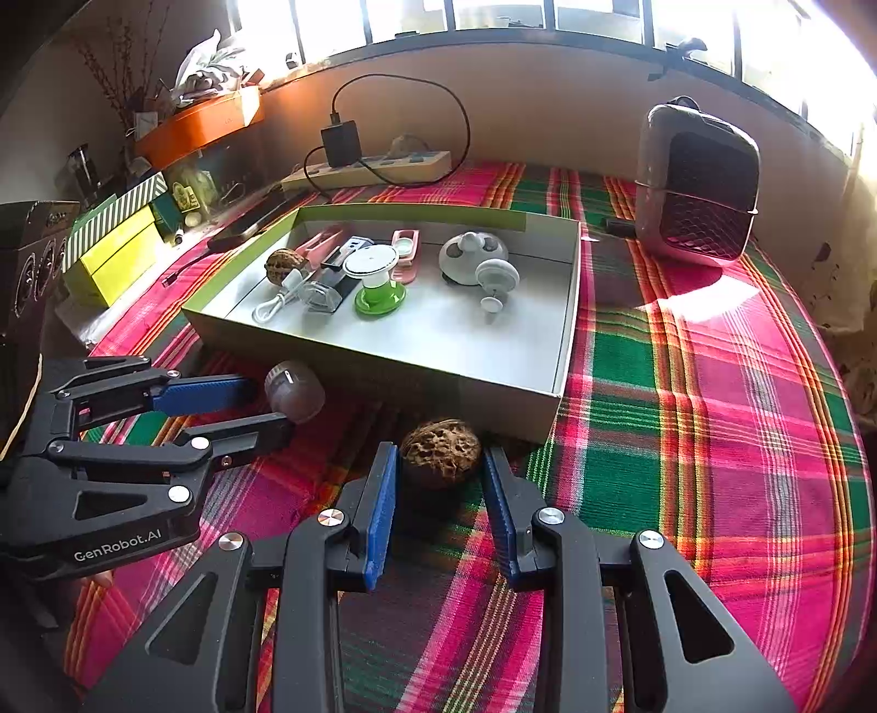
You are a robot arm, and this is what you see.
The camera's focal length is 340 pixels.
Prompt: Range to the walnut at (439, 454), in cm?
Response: That's 10.9cm.

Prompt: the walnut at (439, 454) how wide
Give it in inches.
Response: About 1.1in across.

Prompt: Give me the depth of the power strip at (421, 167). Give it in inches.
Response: 14.2in.

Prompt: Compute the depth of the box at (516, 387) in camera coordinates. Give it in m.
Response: The camera is 0.116m from the box at (516, 387).

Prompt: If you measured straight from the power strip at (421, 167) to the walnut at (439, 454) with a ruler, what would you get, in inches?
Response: Close to 14.7in.

